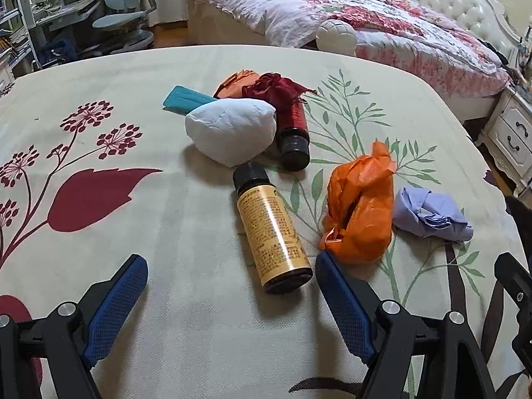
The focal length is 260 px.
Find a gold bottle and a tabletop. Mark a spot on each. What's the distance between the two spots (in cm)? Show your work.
Gold bottle: at (273, 234), depth ≈ 11.4 cm
Tabletop: at (185, 347), depth ≈ 10.1 cm
Gap across the image ≈ 6.6 cm
Depth gap = 11.4 − 10.1 = 1.3 cm
Straight-line distance = √(gap across the image² + depth gap²) = √(6.6² + 1.3²) = 6.7 cm
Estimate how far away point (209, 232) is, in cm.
14.1
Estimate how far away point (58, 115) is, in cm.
22.9
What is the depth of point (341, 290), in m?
0.085
